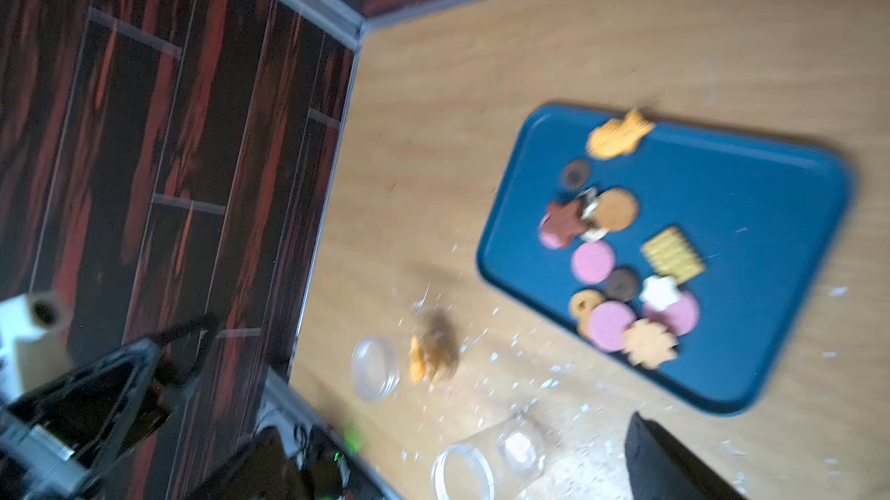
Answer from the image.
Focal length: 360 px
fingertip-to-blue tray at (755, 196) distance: 350 mm
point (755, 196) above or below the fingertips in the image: above
